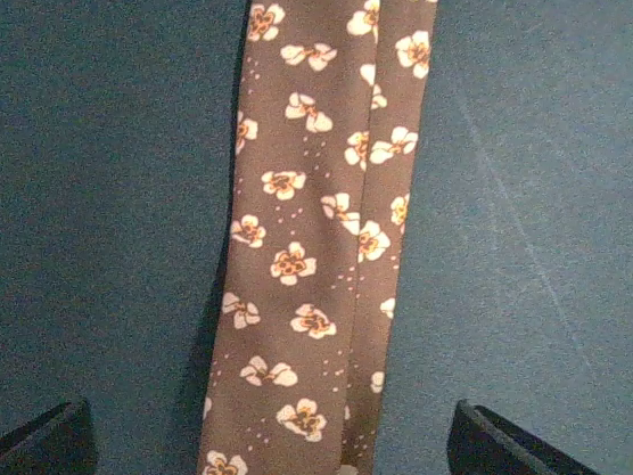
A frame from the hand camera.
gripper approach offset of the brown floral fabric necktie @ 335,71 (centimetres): 4.7
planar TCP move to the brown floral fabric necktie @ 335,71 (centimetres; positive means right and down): [1.5, -6.9]
